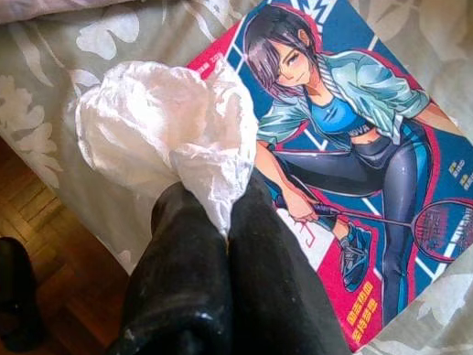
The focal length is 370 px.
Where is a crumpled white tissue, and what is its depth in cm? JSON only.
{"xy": [159, 122], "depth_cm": 9.2}
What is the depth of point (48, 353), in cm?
65.1
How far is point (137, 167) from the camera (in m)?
0.100
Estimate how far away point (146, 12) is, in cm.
20.4
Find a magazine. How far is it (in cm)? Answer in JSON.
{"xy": [371, 183], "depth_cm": 20.7}
